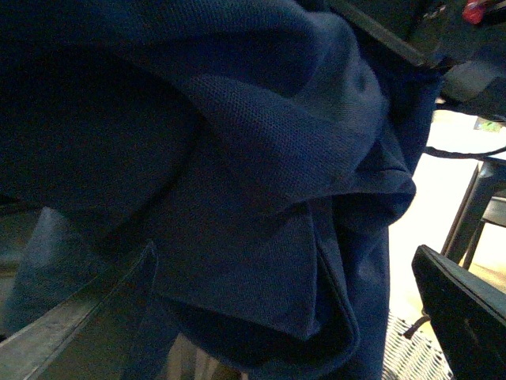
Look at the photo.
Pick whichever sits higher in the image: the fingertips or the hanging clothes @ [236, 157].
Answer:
The hanging clothes @ [236, 157].
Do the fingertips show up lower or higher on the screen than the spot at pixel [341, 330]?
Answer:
Higher.
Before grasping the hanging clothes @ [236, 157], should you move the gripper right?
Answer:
No.
